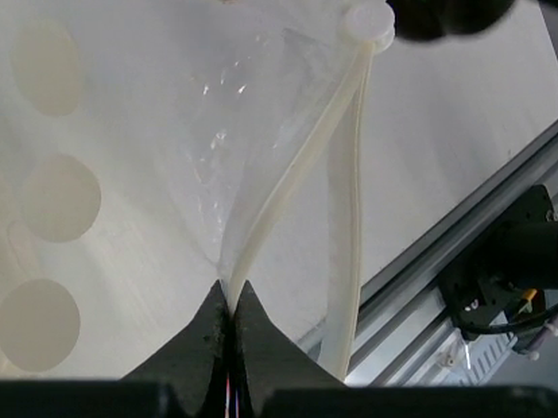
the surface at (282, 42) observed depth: 0.404 m
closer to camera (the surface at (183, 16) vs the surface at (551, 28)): the surface at (183, 16)
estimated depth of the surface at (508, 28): 0.584 m
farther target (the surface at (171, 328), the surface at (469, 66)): the surface at (469, 66)
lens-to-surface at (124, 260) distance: 0.320 m
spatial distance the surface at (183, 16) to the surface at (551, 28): 0.528 m
